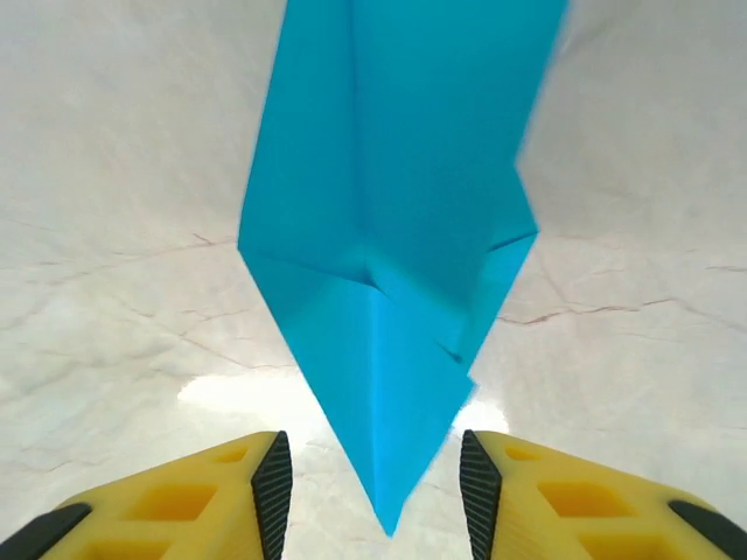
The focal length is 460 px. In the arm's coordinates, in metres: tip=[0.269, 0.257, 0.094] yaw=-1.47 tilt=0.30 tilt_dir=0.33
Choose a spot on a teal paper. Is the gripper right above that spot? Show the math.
Teal paper: pixel (388, 233)
Spot straight below the gripper: (389, 336)
Gap right in the image ≈ 0.000 m
Gap up in the image ≈ 0.039 m
Image right, in the arm's axes = (cos(yaw), sin(yaw)) = (cos(-1.47), sin(-1.47)) = (0.101, -0.995)
Image up, in the arm's axes = (-sin(yaw), cos(yaw)) = (0.995, 0.101)
Move = gap right · image right + gap up · image up = 0.000 · (0.101, -0.995) + 0.039 · (0.995, 0.101) = (0.039, 0.004) m
Goal = tip + move = (0.269, 0.257) + (0.039, 0.004) = (0.308, 0.261) m
Length of the move = √(0.039² + 0.004²) = 0.039 m
Lined up (within 0.02 m)? 0.039 ≥ 0.02, so no
